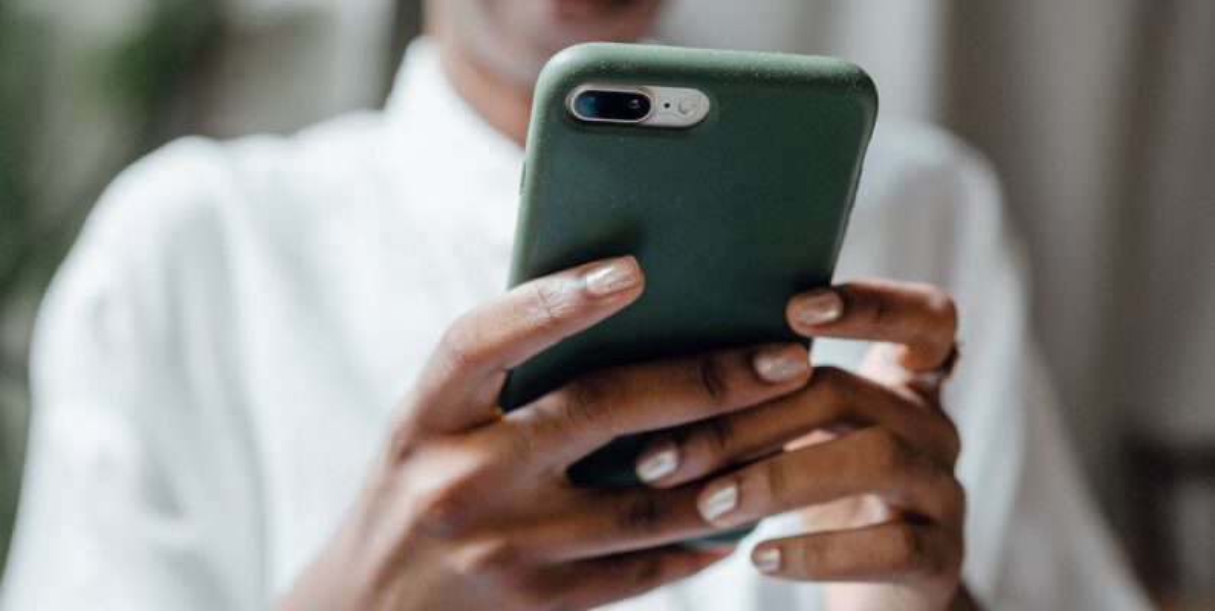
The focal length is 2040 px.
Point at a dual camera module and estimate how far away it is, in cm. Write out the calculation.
Location: (638, 106)
Edge pixels: (566, 103), (708, 107)
Span in pixels = √((708 − 566)² + (107 − 103)²) = 142 px
Real span ≈ 3.3 cm
Depth = focal length × real span ÷ span in pixels = 2040 × 3.3 ÷ 142 = 47.4 cm
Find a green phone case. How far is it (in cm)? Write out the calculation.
Location: (688, 205)
Edge pixels: (502, 404), (829, 58)
Span in pixels = √((829 − 502)² + (404 − 58)²) = 476 px
Real span ≈ 11.6 cm
Depth = focal length × real span ÷ span in pixels = 2040 × 11.6 ÷ 476 = 49.7 cm
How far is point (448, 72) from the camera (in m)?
0.73
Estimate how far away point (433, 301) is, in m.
0.70
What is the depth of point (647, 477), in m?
0.54
